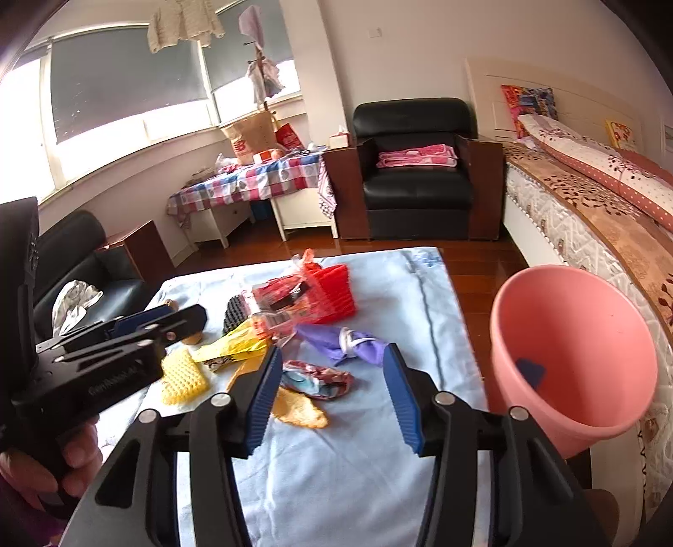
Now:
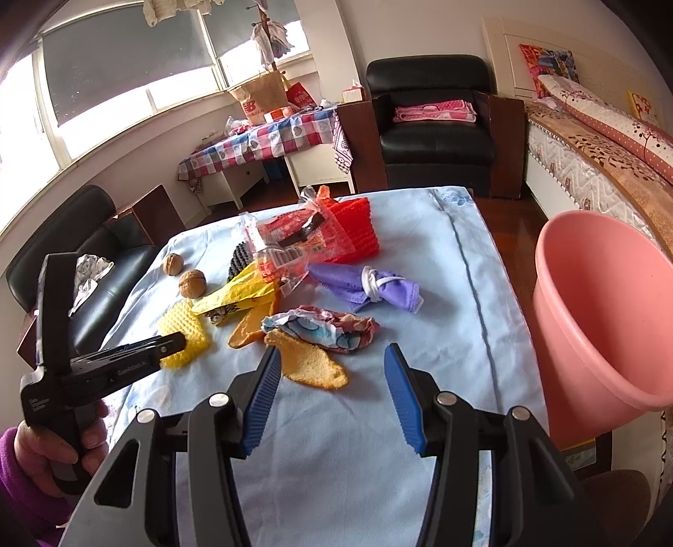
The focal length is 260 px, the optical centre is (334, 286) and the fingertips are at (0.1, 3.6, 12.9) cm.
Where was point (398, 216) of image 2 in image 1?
[373, 278]
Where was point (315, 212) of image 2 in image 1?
[301, 280]
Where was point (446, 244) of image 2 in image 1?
[414, 305]
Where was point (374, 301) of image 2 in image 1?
[350, 356]
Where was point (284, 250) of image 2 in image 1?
[275, 314]
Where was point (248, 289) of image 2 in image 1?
[243, 343]
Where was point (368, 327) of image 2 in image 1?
[345, 379]
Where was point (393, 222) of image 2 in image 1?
[369, 284]
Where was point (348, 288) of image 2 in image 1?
[328, 346]
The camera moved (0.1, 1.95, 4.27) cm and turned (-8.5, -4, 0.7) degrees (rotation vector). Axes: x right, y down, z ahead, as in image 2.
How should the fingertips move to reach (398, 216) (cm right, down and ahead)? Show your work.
In image 1: (373, 278)
Lens distortion: too large to triangulate
Estimated depth ~ 28.8 cm
Right of the camera ~ 7.4 cm
Down from the camera ~ -8.0 cm
From the fingertips = (right, down, depth) - fingertips = (7.4, -8.0, 28.8) - (0.1, 3.6, 12.9) = (7.3, -11.6, 15.9) cm
If I closed now, would that point be between the fingertips? no
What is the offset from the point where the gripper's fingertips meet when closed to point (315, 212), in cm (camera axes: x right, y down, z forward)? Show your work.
In image 1: (301, 280)
Lens distortion: too large to triangulate
Estimated depth ~ 22.4 cm
Right of the camera ~ -1.7 cm
Down from the camera ~ -6.6 cm
From the fingertips = (right, down, depth) - fingertips = (-1.7, -6.6, 22.4) - (0.1, 3.6, 12.9) = (-1.8, -10.2, 9.5) cm
If I closed now, would that point be between the fingertips? no
